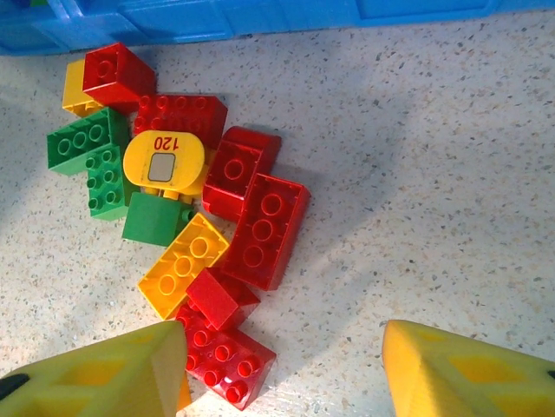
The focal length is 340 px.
does the gripper need to shift right to line up with the yellow lego at x=199, y=245
Return a boolean. false
how far do the fingers have to go forward to get to the yellow lego at x=199, y=245
In centimetres, please. 11.5 cm
